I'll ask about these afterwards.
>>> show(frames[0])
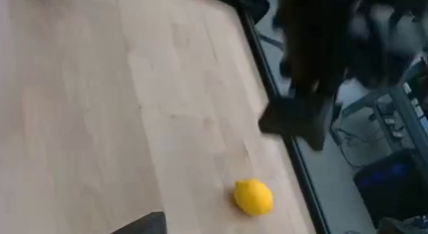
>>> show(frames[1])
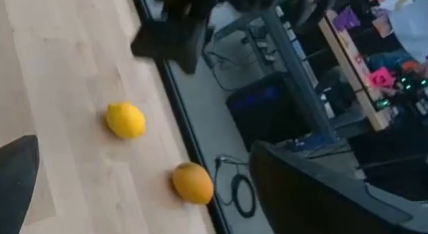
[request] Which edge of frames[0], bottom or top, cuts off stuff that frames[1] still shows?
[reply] bottom
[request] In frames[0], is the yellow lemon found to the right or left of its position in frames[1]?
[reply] right
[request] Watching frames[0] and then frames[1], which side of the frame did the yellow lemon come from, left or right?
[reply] right
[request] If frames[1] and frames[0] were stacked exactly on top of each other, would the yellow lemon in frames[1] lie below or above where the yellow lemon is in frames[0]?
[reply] above
